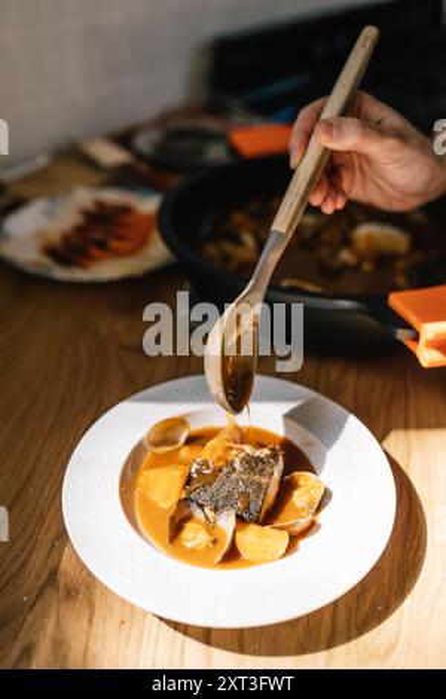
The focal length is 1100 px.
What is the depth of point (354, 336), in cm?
95.9
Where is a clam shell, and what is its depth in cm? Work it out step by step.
Location: (299, 503)
Opposite edges: (287, 530), (312, 473)
Apparent size = sqrt((312 - 287)**2 + (530 - 473)**2) = 62 px
Physical size ~ 4.6 cm
Depth = focal length * physical size / apparent size = 1100 * 4.6 / 62 = 81.6 cm
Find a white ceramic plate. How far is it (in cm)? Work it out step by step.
Location: (232, 588)
Opposite edges: (66, 510), (393, 507)
Apparent size = sqrt((393 - 66)**2 + (510 - 507)**2) = 327 px
Physical size ~ 23.5 cm
Depth = focal length * physical size / apparent size = 1100 * 23.5 / 327 = 79.1 cm
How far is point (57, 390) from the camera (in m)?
0.982
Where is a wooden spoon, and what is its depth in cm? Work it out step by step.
Location: (249, 304)
Opposite edges: (216, 402), (367, 27)
Apparent size = sqrt((367 - 216)**2 + (402 - 27)**2) = 404 px
Physical size ~ 31.7 cm
Depth = focal length * physical size / apparent size = 1100 * 31.7 / 404 = 86.3 cm
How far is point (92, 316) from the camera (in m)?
1.088
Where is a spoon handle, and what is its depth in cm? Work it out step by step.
Location: (314, 146)
Opposite edges: (280, 232), (372, 27)
Apparent size = sqrt((372 - 280)**2 + (232 - 27)**2) = 225 px
Physical size ~ 18.6 cm
Depth = focal length * physical size / apparent size = 1100 * 18.6 / 225 = 90.9 cm
